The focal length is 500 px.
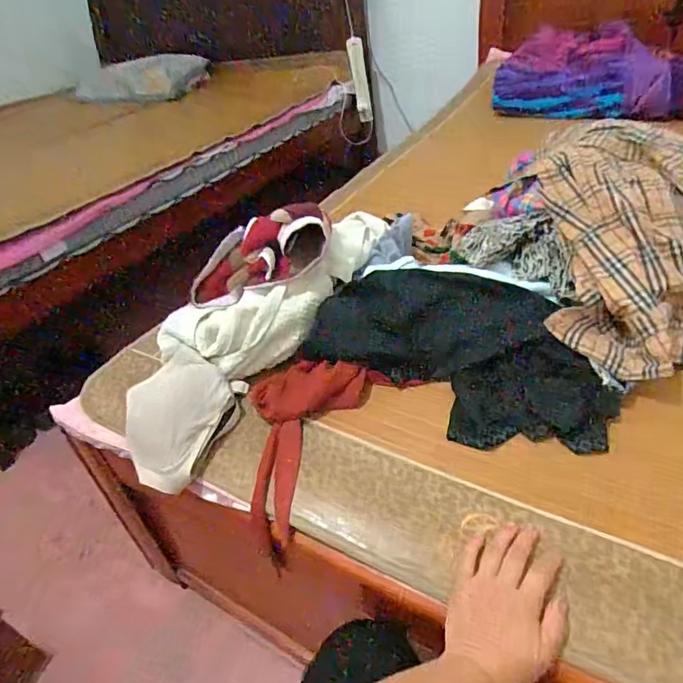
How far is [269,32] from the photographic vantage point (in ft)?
7.47

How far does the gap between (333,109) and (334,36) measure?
1.152 feet

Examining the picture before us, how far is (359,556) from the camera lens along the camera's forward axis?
55.8 centimetres

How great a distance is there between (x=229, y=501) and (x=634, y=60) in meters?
1.65

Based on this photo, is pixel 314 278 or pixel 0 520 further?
pixel 0 520

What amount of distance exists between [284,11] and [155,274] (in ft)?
4.54

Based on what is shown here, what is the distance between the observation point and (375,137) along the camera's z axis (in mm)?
2565

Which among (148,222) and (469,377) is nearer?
(469,377)

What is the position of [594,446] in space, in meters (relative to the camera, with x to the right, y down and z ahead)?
(0.297, 0.124, 0.591)

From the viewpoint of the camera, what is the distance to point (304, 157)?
2.18m

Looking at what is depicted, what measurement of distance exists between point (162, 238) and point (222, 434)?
1246 mm

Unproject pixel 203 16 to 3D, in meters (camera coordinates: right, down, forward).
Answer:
(-0.589, -1.390, 2.157)

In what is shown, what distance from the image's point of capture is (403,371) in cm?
70.1

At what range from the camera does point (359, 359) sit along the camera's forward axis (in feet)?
2.33

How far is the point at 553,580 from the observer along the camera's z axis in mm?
493

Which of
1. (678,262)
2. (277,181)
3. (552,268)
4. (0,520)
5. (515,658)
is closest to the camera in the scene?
(515,658)

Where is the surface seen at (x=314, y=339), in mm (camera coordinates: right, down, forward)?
(-38, -3, 718)

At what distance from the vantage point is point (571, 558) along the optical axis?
50.9cm

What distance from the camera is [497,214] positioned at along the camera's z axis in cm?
89.6

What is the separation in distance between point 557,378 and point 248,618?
0.74 m

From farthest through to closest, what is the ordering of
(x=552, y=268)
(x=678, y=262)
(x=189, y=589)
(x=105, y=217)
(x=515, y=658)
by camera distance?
(x=105, y=217)
(x=189, y=589)
(x=552, y=268)
(x=678, y=262)
(x=515, y=658)

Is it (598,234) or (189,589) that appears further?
(189,589)

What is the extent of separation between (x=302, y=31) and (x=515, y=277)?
2.06 meters
